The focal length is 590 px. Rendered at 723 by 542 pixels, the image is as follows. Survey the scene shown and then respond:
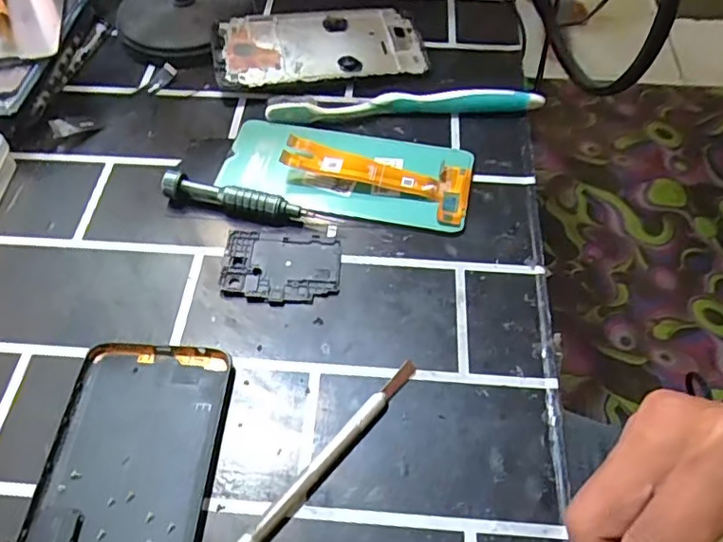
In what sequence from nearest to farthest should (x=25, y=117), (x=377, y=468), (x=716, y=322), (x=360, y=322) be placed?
1. (x=377, y=468)
2. (x=360, y=322)
3. (x=25, y=117)
4. (x=716, y=322)

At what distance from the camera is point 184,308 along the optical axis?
0.316 metres

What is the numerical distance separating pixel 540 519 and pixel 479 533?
2.8 centimetres

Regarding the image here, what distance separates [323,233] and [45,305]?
0.160 m

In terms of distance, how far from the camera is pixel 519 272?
0.337 metres

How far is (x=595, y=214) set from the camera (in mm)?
1426

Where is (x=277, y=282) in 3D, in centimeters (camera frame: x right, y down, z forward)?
(-4.7, 0.7, 32.5)

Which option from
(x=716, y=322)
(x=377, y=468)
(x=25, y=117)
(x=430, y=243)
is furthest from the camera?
(x=716, y=322)

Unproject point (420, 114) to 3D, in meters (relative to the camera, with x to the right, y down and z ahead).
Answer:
(0.041, -0.108, 0.407)

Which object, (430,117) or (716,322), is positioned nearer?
(430,117)

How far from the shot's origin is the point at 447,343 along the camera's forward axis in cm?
30.7

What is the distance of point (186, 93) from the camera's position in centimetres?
42.3

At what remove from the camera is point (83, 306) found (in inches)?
12.53

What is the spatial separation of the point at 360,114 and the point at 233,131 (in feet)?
0.283

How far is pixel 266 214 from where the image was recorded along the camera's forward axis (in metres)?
0.347

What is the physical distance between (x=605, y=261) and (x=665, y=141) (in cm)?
46.2

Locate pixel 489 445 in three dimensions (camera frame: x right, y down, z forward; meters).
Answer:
(0.060, 0.082, 0.274)

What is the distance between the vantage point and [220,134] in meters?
0.398

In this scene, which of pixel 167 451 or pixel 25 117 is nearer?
pixel 167 451

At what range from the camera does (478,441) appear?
27.6cm

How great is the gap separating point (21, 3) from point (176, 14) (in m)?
0.192

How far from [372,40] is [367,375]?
0.266 m
